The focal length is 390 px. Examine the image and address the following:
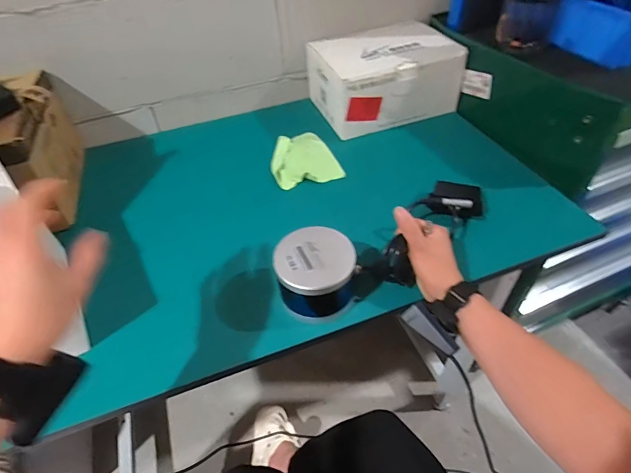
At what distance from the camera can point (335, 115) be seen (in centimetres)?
79.2

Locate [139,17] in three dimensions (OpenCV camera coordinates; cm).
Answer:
(-32.7, -40.9, 72.1)

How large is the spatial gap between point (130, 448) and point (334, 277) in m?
0.860

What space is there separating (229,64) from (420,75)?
1.285 ft

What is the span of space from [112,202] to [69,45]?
0.967 ft

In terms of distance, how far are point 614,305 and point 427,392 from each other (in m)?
0.723

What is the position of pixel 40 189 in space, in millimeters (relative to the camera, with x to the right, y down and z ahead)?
(-221, -38, 312)

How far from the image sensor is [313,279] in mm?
455

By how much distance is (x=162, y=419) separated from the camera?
113.8 centimetres

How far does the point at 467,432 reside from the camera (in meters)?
1.073

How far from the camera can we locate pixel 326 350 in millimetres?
1198

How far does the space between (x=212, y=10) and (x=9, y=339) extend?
699 mm

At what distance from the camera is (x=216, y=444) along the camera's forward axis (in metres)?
1.085

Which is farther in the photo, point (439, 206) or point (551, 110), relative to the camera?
point (551, 110)

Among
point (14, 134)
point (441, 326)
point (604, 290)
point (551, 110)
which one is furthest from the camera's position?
point (604, 290)

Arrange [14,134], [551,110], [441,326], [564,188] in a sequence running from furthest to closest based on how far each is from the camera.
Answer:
[564,188] → [551,110] → [14,134] → [441,326]

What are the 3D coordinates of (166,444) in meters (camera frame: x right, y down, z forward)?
(-0.422, 0.590, 1.096)

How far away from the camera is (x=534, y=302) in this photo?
1.442m

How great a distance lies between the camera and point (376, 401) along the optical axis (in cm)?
116.5

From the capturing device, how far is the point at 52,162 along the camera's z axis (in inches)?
24.58

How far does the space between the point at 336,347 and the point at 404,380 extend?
0.756 ft

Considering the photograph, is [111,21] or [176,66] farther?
[176,66]
